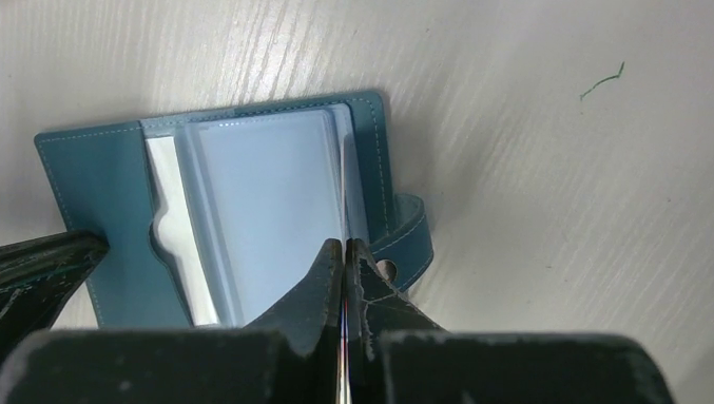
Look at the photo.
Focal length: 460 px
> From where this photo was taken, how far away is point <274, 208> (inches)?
7.6
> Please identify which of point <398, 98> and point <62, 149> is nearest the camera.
point <398, 98>
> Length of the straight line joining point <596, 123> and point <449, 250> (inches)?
2.8
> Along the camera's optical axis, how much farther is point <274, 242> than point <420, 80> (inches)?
1.2
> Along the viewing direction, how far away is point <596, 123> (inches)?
6.4
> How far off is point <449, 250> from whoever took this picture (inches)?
7.4
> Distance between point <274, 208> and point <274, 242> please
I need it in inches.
0.6
